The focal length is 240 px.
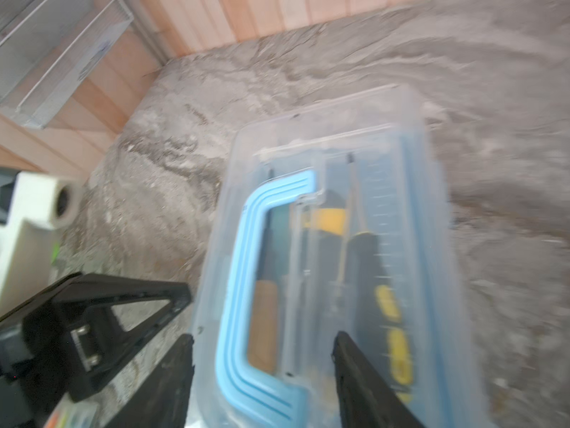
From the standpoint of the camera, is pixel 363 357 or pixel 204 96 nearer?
pixel 363 357

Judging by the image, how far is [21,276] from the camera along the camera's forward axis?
0.427 feet

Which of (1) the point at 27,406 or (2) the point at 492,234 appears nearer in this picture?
(1) the point at 27,406

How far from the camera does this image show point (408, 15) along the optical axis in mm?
380

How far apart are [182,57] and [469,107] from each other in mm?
687

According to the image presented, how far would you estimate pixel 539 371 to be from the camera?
182mm

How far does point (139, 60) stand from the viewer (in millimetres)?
671

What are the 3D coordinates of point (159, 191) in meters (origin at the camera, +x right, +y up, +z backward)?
(-0.233, 0.039, -0.415)

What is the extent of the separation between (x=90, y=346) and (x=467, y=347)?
0.871ft

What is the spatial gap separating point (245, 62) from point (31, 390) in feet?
1.82

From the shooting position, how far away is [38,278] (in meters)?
0.14

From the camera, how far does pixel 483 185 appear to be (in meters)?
0.24

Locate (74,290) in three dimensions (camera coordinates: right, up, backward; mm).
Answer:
(-137, -47, -141)

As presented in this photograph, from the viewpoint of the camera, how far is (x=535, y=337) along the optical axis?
18.9 cm

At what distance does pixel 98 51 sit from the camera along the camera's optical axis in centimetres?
49.0

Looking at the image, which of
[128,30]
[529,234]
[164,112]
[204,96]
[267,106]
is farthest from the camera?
[128,30]

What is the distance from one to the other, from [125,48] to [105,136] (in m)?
0.24
